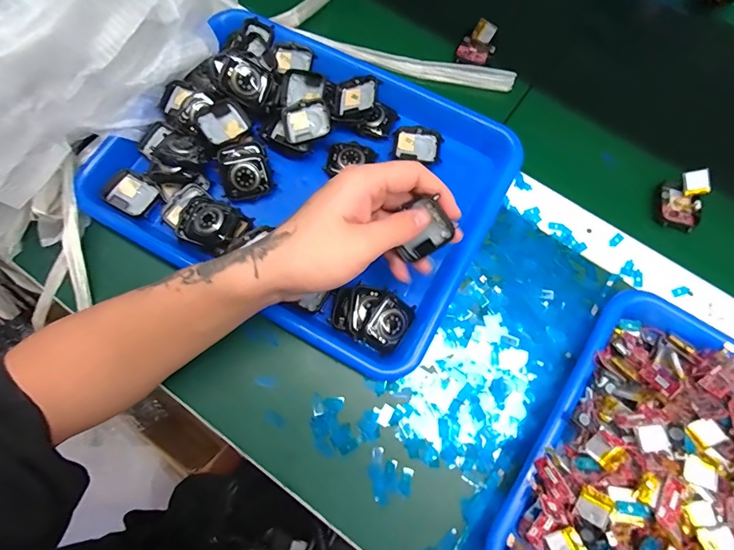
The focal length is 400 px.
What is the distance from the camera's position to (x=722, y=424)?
0.284 metres

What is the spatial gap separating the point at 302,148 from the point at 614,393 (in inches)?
12.75

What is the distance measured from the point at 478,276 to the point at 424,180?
12.7cm

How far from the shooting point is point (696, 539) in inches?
9.86

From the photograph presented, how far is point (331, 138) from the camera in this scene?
370 millimetres

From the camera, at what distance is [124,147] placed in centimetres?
36.7

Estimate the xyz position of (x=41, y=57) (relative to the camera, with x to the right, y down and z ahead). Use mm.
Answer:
(-238, -159, 295)

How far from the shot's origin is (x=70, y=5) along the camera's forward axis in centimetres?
29.1

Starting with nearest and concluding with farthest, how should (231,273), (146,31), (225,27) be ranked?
(231,273), (146,31), (225,27)

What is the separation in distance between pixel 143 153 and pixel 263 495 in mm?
356

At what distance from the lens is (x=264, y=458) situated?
316 millimetres

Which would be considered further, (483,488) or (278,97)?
(278,97)

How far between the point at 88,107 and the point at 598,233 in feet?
1.498

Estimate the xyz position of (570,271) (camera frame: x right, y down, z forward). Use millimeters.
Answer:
(180, -3, 356)

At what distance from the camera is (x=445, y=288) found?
1.074 ft

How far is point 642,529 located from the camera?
0.837 ft

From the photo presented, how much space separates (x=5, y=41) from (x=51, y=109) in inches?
1.98

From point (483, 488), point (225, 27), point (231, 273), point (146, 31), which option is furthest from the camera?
point (225, 27)

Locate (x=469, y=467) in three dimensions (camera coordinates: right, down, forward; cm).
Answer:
(8.0, 14.9, 31.2)

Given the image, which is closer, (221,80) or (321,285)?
(321,285)

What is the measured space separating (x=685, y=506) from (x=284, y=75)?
45.7cm

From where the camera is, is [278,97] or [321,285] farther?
[278,97]

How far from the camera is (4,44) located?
281 millimetres
